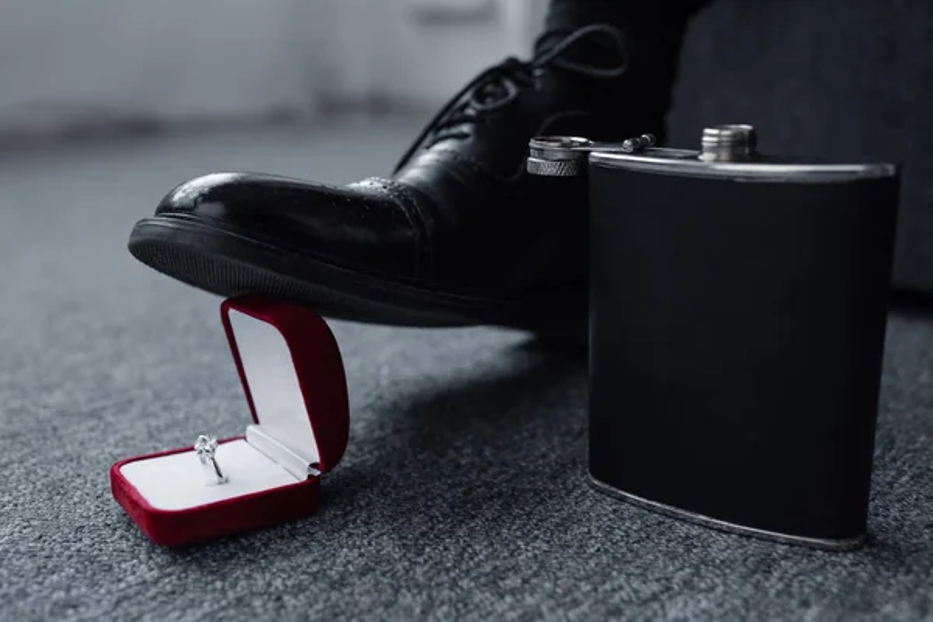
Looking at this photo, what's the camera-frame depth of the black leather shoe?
596mm.
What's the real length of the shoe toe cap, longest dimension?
92mm.
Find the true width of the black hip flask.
100mm.
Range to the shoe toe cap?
553mm.
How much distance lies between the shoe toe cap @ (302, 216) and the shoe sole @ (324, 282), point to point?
25mm.
